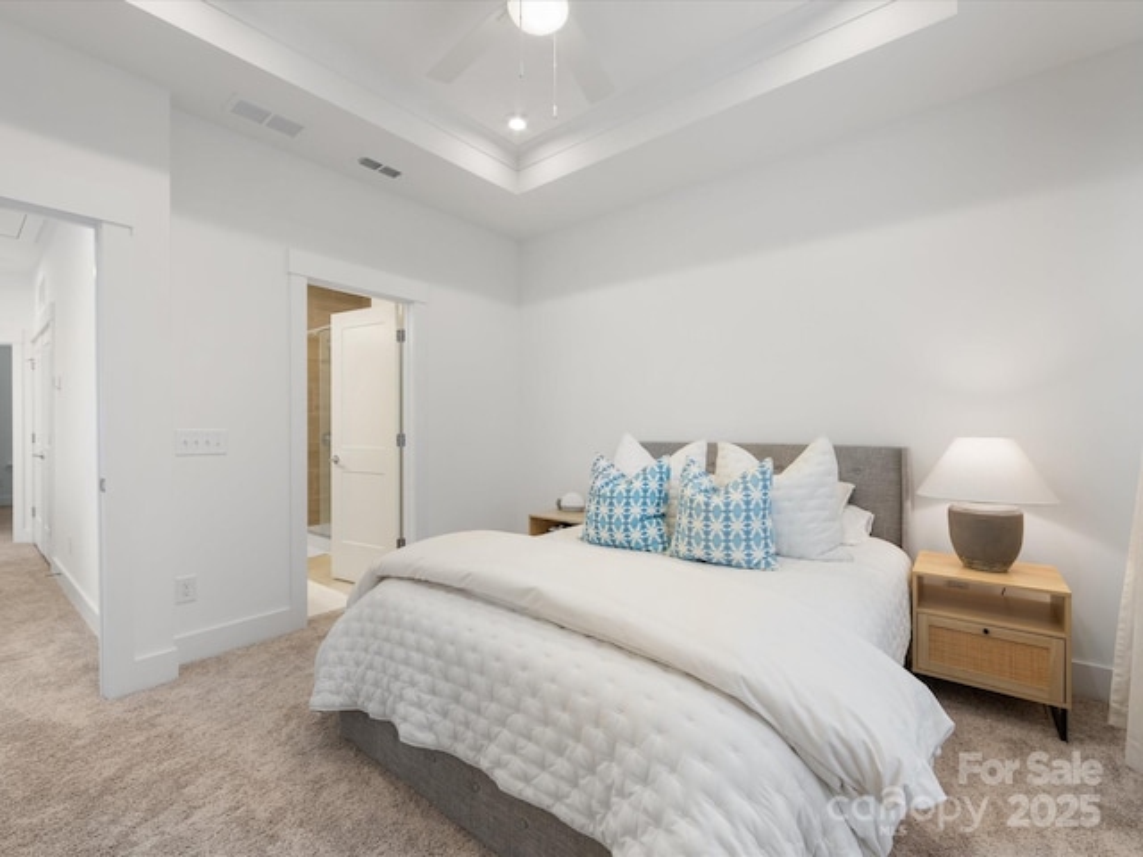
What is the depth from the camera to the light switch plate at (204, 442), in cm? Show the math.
Edge pixels: (175, 442), (227, 442)
Physical size parallel to the image plane ≈ 25.4 cm
Apparent size = 227 - 175 = 52 px
Focal length ≈ 540 px
Depth = focal length · physical size / apparent size = 540 · 25.4 / 52 = 263.8 cm
